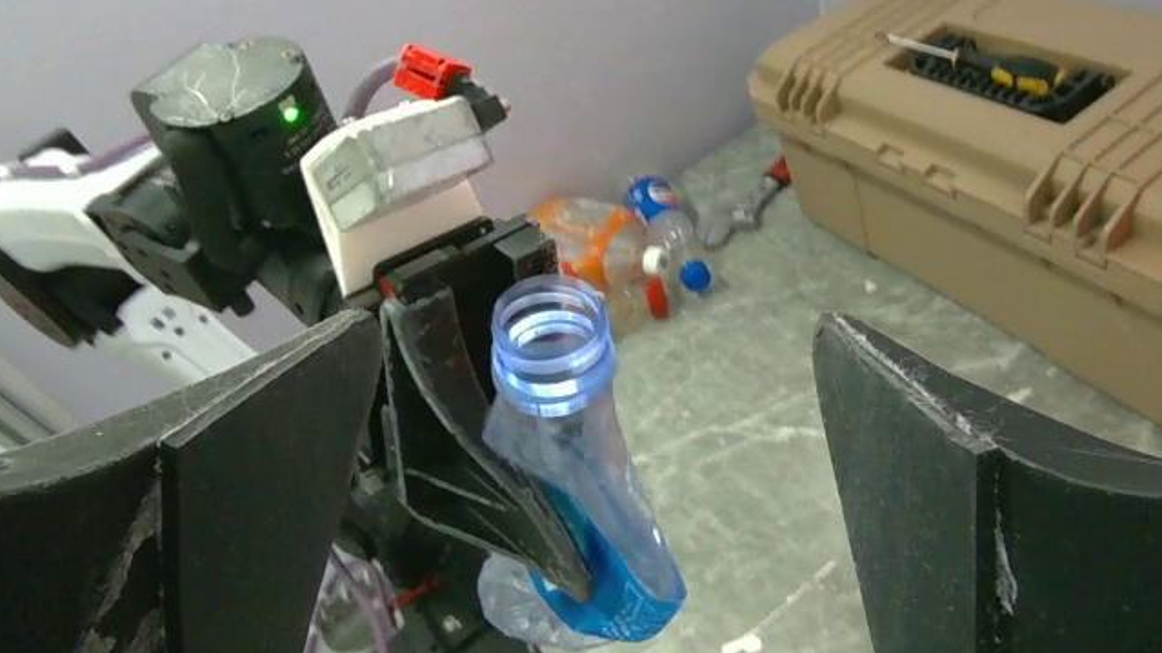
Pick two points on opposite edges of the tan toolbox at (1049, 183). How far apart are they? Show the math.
Physical size: about 27.7 cm
Endpoints: (1019, 337), (1085, 1)
Size in the image = sqrt((1085 - 1019)^2 + (337 - 1)^2) = 342 px
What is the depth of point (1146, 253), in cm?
47.3
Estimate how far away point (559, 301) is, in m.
0.208
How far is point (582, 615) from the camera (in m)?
0.277
